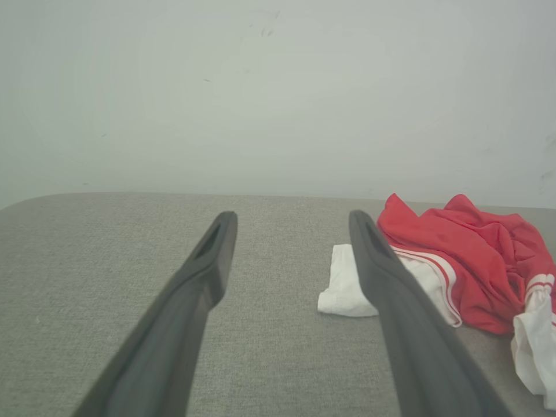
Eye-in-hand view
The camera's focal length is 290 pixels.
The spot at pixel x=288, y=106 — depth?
Approximately 57.0 centimetres

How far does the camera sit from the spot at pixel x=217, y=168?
Approximately 62.9 centimetres

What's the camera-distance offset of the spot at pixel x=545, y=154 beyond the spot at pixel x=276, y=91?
Approximately 8.4 centimetres

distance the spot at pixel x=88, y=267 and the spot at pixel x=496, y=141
Approximately 81.0 centimetres

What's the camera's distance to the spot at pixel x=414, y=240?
Approximately 29.1 centimetres

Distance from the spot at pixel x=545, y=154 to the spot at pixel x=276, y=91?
Approximately 69.2 centimetres

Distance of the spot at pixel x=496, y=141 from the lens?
Approximately 61.9 centimetres

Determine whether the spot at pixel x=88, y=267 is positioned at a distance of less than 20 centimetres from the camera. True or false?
False

